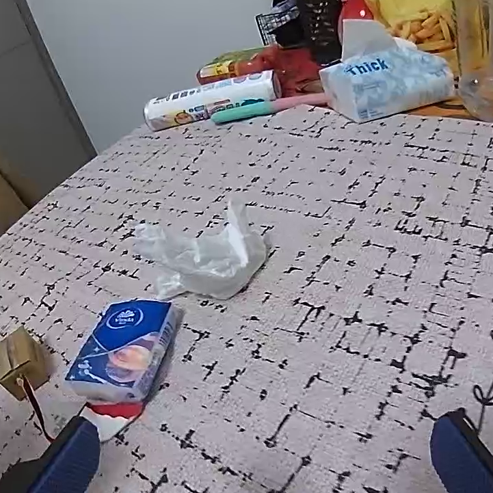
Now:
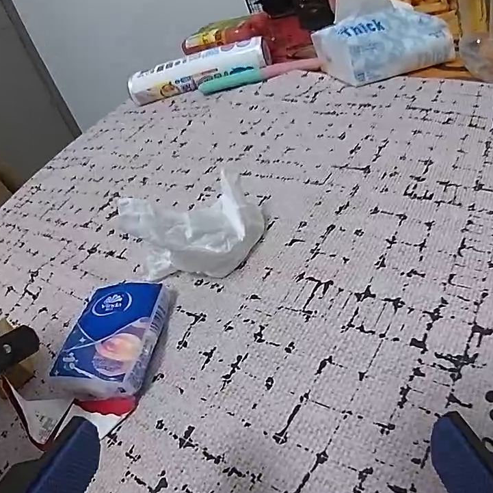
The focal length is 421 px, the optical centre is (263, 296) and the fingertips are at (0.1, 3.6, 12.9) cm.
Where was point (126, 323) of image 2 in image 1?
[137, 336]
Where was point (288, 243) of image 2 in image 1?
[287, 270]
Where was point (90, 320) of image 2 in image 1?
[104, 332]
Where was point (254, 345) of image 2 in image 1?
[251, 361]
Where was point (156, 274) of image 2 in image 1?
[166, 294]
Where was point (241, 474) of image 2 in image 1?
[234, 472]
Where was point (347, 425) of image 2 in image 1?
[329, 433]
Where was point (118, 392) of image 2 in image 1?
[128, 398]
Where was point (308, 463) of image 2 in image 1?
[293, 465]
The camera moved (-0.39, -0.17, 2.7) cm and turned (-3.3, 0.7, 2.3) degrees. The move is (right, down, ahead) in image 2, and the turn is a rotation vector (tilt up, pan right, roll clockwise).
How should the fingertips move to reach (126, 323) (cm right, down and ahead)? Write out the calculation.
Same point in image 1: (137, 336)
Lens distortion: small
With the camera's turn undone = (137, 336) rotated by (3.3, -0.7, -2.3) degrees = (133, 317)
Shift in x = 133 − 126 = 7 px, too small to triangulate
Depth by eye ≈ 23.4 cm
Right of the camera ≈ -7.9 cm
Down from the camera ≈ 1.5 cm
From the fingertips = (right, down, depth) − fingertips = (-7.9, 1.5, 23.4) − (0.1, 3.6, 12.9) = (-8.0, -2.1, 10.5) cm
Between the fingers? no
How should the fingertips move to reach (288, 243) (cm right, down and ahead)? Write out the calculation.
Same point in image 1: (287, 270)
Lens distortion: small
With the camera's turn undone = (287, 270) rotated by (3.3, -0.7, -2.3) degrees = (280, 245)
Shift in x = 280 − 288 = -8 px, too small to triangulate
Depth by eye ≈ 26.6 cm
Right of the camera = (x − centre x) × depth ÷ focal length = (288 − 263) × 26.6 ÷ 421 = 1.6 cm
Down from the camera = (y − centre y) × depth ÷ focal length = (243 − 296) × 26.6 ÷ 421 = -3.3 cm
From the fingertips = (right, down, depth) − fingertips = (1.6, -3.3, 26.6) − (0.1, 3.6, 12.9) = (1.5, -6.9, 13.7) cm
Between the fingers? no
